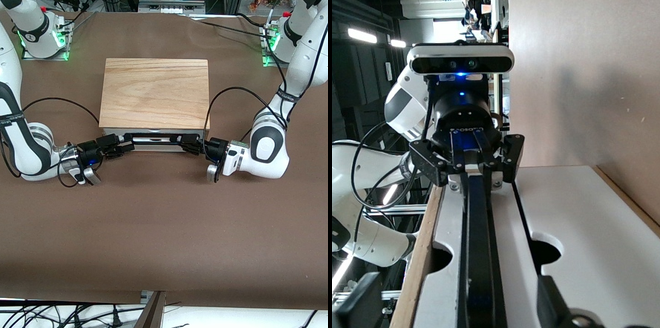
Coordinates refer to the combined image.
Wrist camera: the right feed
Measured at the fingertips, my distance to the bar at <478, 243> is 24 mm.
